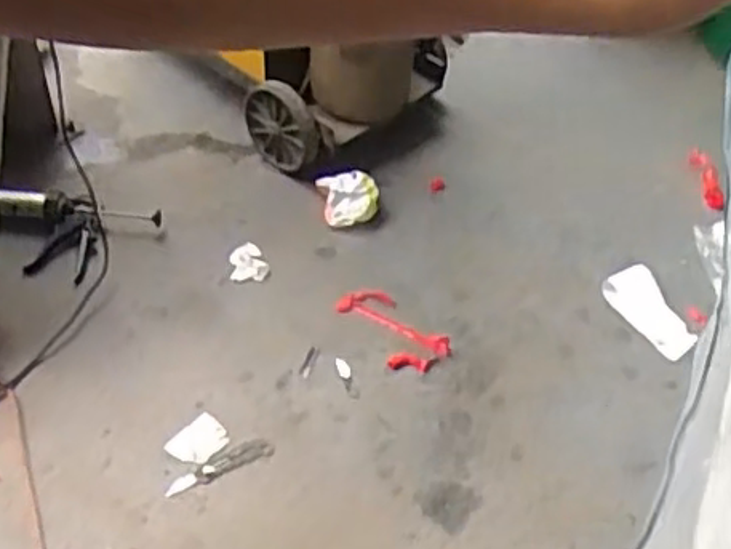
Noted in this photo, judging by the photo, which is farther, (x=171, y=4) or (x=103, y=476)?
(x=103, y=476)

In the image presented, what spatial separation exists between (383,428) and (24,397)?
61.7 centimetres

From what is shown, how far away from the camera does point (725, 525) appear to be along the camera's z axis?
1.653 feet

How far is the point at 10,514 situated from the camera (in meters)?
1.439

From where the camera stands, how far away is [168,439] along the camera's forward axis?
153.1 cm

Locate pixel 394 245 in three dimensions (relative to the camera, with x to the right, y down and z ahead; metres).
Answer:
(0.059, -0.057, 1.863)

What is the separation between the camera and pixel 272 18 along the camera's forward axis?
38.3 cm

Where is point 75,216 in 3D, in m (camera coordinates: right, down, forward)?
(-0.557, -0.109, 1.808)

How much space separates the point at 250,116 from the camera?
1.958m

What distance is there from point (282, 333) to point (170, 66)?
0.740m

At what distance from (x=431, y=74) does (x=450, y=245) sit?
41.3cm

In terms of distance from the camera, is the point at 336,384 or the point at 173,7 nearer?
the point at 173,7

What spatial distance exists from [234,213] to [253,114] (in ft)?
0.714

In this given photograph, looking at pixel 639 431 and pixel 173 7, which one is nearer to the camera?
pixel 173 7

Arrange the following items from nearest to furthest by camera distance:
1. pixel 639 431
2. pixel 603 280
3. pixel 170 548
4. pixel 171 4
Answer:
pixel 171 4 → pixel 170 548 → pixel 639 431 → pixel 603 280

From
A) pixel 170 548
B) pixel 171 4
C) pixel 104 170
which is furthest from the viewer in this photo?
pixel 104 170

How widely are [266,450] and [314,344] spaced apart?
0.226 m

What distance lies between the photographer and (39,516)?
4.714 feet

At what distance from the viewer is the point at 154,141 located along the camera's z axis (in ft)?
6.769

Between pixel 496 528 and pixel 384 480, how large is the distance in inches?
7.84

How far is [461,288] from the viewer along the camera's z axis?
1779mm

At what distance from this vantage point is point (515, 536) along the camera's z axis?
4.742 ft

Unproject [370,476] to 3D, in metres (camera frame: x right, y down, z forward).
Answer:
(0.008, 0.335, 1.515)
